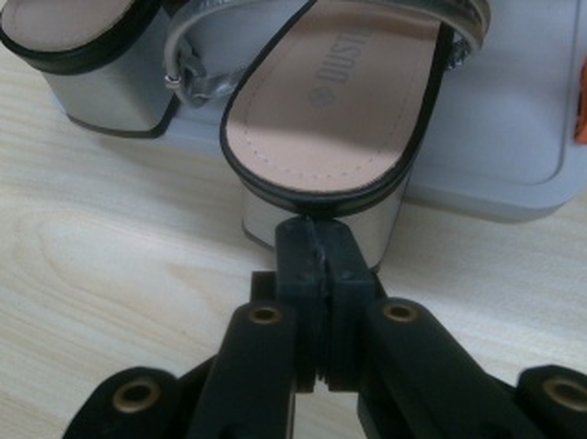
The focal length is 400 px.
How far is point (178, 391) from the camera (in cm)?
5.7
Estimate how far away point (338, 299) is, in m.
0.07
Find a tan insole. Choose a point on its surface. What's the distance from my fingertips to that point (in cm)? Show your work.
Where the fingertips would meet: pixel (304, 244), depth: about 11.2 cm
Tan insole: pixel (325, 106), depth: about 9.6 cm
Ahead = object depth - fingertip depth = 9.6 - 11.2 = -1.6 cm
Right of the fingertips: about 0.4 cm
Down from the fingertips: about -3.4 cm
Straight-line distance = sqrt(ahead^2 + right^2 + down^2) = sqrt((-1.6)^2 + 0.4^2 + (-3.4)^2) = 3.8 cm
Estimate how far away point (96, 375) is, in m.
0.16
